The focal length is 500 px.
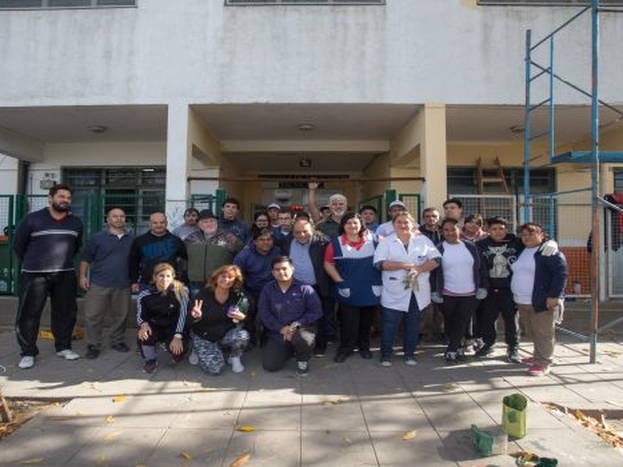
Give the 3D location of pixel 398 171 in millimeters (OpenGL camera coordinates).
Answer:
(1748, 1257, -10128)

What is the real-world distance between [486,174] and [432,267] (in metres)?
6.02

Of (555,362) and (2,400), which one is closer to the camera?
(2,400)

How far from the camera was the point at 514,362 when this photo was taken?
217 inches

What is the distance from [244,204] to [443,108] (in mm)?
6755

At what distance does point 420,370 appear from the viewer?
5198 millimetres

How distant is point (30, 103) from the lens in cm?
744

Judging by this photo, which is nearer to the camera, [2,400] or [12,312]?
[2,400]

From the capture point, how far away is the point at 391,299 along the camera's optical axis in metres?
5.29

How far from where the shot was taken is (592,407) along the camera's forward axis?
13.9 feet

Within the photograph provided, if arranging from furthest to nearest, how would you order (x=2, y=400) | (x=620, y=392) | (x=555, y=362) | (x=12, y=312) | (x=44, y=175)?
(x=44, y=175), (x=12, y=312), (x=555, y=362), (x=620, y=392), (x=2, y=400)

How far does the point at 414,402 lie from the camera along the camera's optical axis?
4.29m

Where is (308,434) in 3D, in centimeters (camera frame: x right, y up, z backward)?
(-2, -145, -360)

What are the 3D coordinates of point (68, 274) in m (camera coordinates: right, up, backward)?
(-2.72, -0.46, -5.48)

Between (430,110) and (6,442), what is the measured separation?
6.55 meters

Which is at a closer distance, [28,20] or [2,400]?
[2,400]

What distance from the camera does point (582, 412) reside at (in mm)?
4160

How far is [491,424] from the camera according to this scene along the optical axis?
3807 millimetres

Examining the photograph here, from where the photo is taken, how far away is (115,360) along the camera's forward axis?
5.45 m

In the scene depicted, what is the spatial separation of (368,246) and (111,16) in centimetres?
537

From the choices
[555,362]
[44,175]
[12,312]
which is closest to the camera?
[555,362]

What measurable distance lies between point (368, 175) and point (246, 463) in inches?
387

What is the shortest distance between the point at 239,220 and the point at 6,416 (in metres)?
3.29
